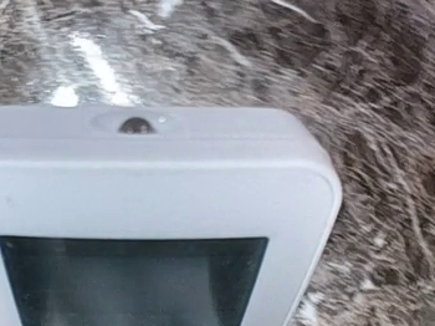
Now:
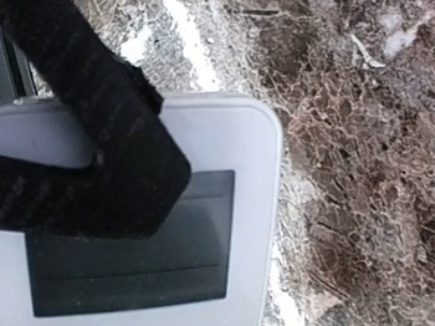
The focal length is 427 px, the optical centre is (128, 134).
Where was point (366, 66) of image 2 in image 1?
[148, 31]
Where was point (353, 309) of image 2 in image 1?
hidden
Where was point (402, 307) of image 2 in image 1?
hidden
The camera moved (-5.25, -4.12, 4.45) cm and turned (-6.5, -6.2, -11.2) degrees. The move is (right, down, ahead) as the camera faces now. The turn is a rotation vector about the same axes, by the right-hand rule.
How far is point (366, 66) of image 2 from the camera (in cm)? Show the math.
In image 1: (148, 31)
Lens distortion: too large to triangulate
Depth by eye ≈ 15.3 cm
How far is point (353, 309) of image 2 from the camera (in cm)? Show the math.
In image 1: hidden, so can't triangulate
Depth by eye ≈ 15.8 cm
